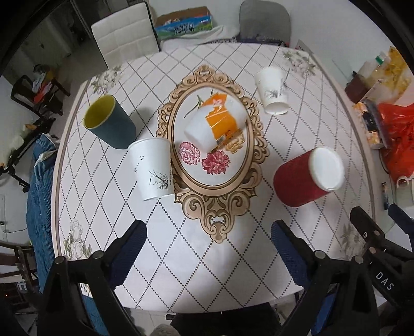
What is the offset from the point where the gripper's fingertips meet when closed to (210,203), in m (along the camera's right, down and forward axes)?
(0.004, 0.013, 0.134)

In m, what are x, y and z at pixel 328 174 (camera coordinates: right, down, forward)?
(0.154, -0.002, 0.160)

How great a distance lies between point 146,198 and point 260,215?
0.615ft

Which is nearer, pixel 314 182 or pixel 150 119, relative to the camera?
pixel 314 182

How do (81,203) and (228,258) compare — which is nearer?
(228,258)

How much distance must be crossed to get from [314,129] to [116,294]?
1.863ft

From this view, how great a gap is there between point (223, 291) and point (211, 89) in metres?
0.414

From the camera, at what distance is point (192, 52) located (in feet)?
1.217

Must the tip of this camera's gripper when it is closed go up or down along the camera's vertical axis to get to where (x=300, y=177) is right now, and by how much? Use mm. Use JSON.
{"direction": "up", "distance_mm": 32}

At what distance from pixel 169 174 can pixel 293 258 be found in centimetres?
20.5

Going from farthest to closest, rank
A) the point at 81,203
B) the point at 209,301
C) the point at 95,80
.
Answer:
the point at 95,80 → the point at 81,203 → the point at 209,301

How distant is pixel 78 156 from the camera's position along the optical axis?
11.88 inches

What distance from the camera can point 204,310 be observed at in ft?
0.699

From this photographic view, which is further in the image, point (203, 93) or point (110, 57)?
point (110, 57)

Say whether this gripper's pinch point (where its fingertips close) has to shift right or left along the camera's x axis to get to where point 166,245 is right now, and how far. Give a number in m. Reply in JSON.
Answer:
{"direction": "left", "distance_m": 0.072}

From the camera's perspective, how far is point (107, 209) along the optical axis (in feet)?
0.879

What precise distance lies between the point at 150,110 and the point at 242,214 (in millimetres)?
290

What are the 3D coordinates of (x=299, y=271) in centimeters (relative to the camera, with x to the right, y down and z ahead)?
(4.9, 5.2, 6.4)

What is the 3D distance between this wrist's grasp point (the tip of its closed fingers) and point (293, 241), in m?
0.073

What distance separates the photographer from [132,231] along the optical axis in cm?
9.1

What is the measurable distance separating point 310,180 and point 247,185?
116 mm

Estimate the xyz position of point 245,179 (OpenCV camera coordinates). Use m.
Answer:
(0.066, 0.006, 0.273)

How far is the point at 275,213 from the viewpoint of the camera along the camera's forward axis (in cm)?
25.6

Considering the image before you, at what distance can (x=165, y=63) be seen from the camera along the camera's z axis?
36.2cm

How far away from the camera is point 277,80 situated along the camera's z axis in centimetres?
25.4

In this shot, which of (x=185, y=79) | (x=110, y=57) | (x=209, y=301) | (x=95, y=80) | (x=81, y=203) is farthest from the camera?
(x=110, y=57)

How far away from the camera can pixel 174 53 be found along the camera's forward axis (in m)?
0.375
